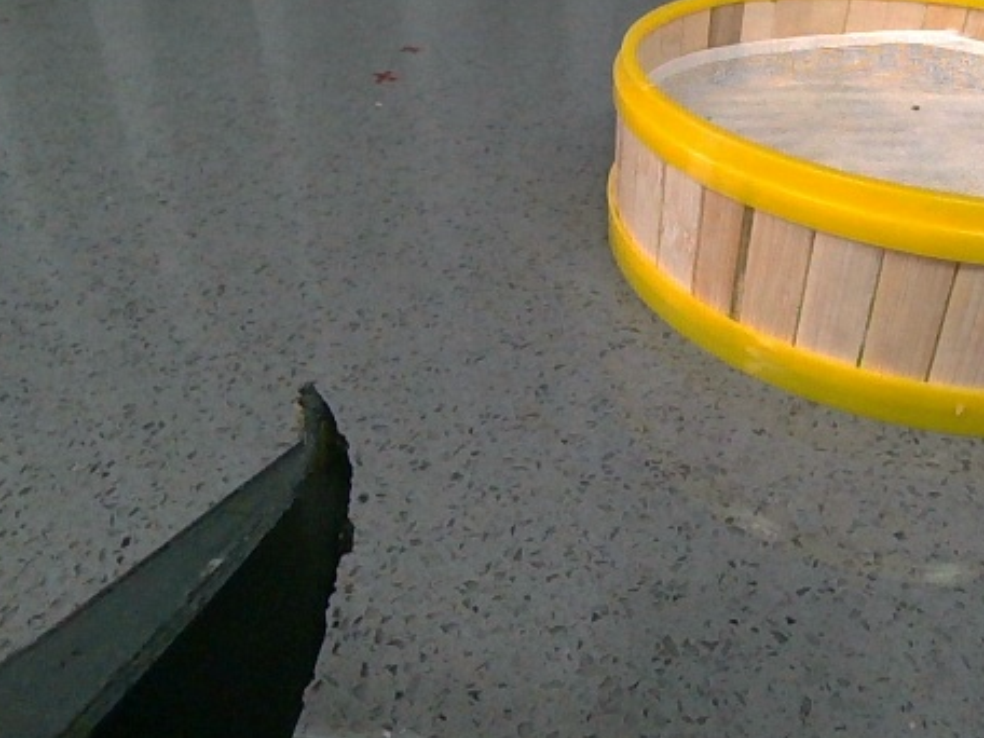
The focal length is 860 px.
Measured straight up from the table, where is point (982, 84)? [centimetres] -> approximately 3.5 cm
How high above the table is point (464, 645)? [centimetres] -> approximately 0.0 cm
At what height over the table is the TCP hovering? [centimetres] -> approximately 8.1 cm
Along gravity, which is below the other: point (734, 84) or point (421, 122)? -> point (421, 122)
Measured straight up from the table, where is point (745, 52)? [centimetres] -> approximately 4.3 cm
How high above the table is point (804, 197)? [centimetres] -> approximately 5.9 cm
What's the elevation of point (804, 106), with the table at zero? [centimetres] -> approximately 2.9 cm
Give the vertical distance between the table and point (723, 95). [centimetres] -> approximately 3.3 cm
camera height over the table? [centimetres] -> approximately 15.2 cm
